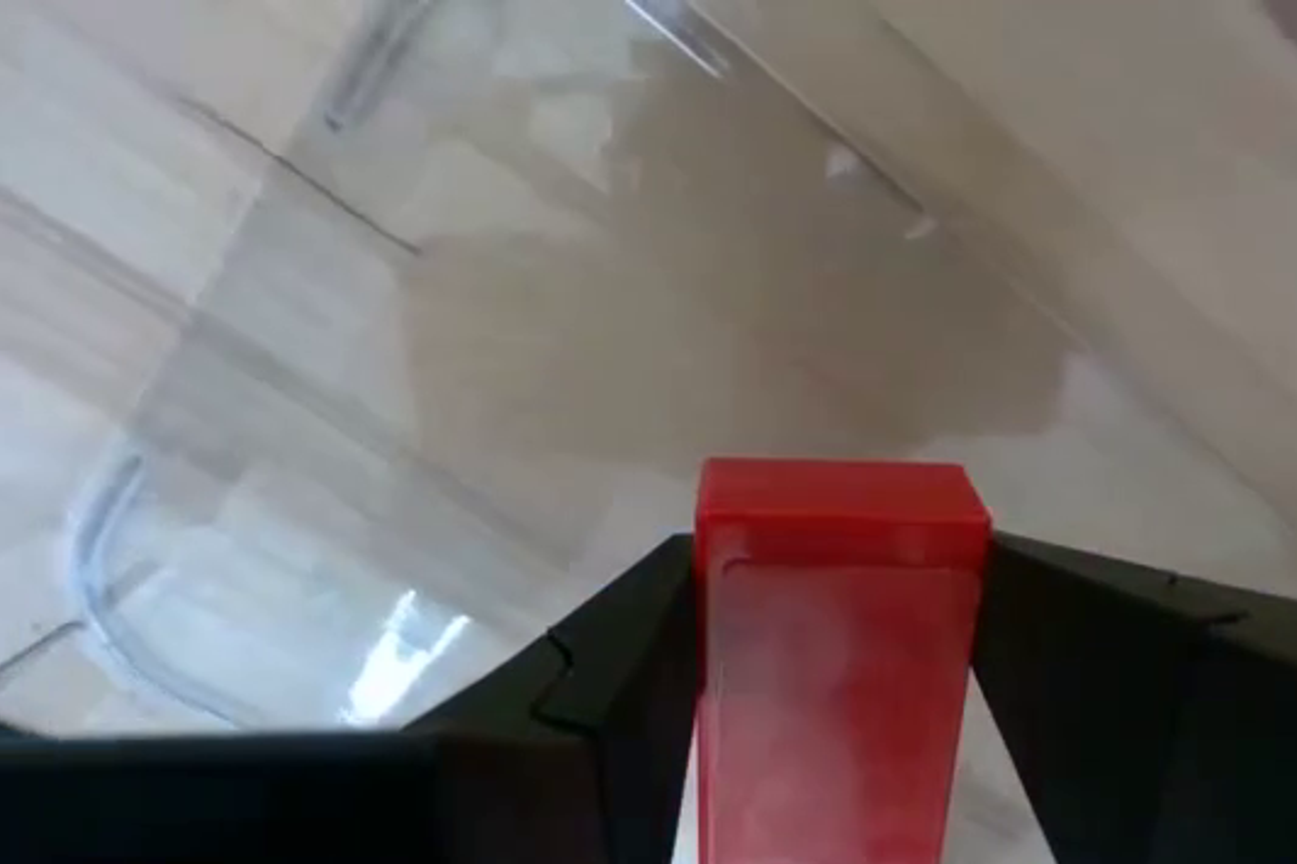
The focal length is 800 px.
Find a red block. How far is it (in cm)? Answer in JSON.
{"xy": [835, 543], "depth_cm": 9.1}
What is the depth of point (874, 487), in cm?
9.9
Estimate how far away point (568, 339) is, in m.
0.12
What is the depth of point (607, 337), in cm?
12.3
